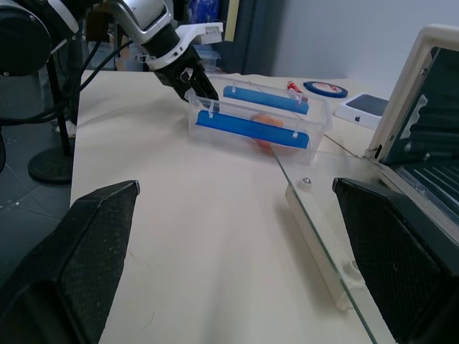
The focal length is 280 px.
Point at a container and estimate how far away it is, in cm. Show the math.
Position in the image: (255, 117)
Edges: (189, 107), (323, 131)
Span in the image = √((323 - 189)² + (131 - 107)²) = 136 px
Physical span ≈ 17.5 cm
Depth = focal length · physical span / span in the image = 280 · 17.5 / 136 = 36.0 cm
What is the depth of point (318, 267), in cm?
23.6
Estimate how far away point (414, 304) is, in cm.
6.2
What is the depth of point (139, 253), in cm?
22.6
